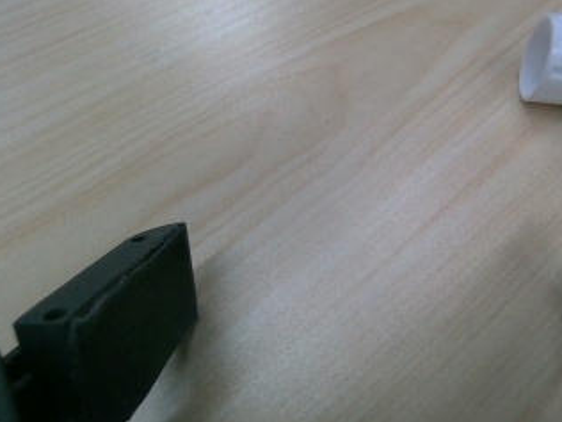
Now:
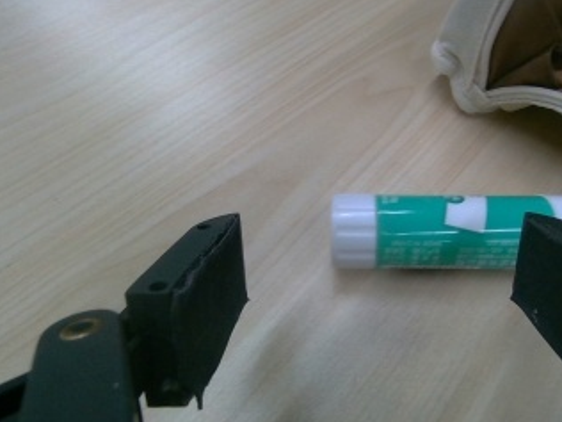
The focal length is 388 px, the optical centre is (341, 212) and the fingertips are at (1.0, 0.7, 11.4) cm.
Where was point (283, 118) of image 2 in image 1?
out of view
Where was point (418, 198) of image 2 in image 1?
out of view
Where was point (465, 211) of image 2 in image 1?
out of view
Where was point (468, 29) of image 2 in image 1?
out of view
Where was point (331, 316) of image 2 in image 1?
[523, 149]
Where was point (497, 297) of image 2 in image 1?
out of view
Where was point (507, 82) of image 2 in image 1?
out of view
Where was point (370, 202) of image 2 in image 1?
out of view
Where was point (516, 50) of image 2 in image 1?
out of view
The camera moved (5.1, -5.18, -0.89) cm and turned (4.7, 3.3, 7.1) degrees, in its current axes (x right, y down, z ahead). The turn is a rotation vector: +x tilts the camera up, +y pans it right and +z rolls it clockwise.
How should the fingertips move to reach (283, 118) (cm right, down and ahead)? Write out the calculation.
Match in image 1: out of view, so can't triangulate
Estimated depth: about 18.3 cm
Right of the camera = (x - centre x) * depth / focal length = (283 - 341) * 18.3 / 388 = -2.7 cm
Down from the camera = (y - centre y) * depth / focal length = (118 - 212) * 18.3 / 388 = -4.4 cm
From the fingertips = (right, down, depth) - fingertips = (-2.7, -4.4, 18.3) - (1.0, 0.7, 11.4) = (-3.7, -5.1, 6.9) cm
Would the fingertips close on that exact spot? no
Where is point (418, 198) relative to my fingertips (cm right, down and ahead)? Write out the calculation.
Match in image 1: out of view, so can't triangulate
Estimated depth: about 13.1 cm
Right of the camera = (x - centre x) * depth / focal length = (418 - 341) * 13.1 / 388 = 2.6 cm
Down from the camera = (y - centre y) * depth / focal length = (198 - 212) * 13.1 / 388 = -0.5 cm
From the fingertips = (right, down, depth) - fingertips = (2.6, -0.5, 13.1) - (1.0, 0.7, 11.4) = (1.6, -1.2, 1.7) cm
Would the fingertips close on that exact spot? no
